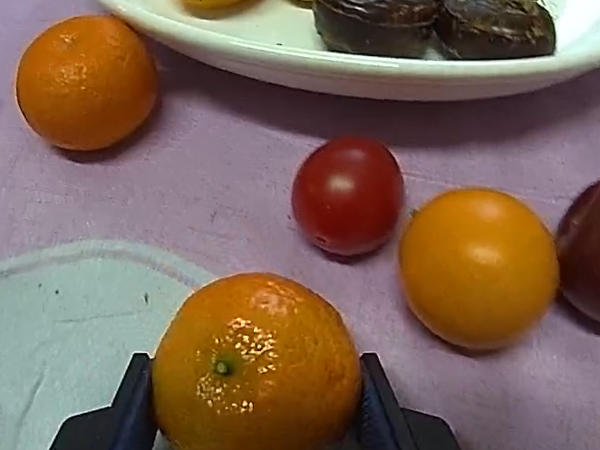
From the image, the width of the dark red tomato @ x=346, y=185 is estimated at 0.028 meters.
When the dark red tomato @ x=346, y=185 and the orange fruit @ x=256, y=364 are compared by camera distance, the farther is the dark red tomato.
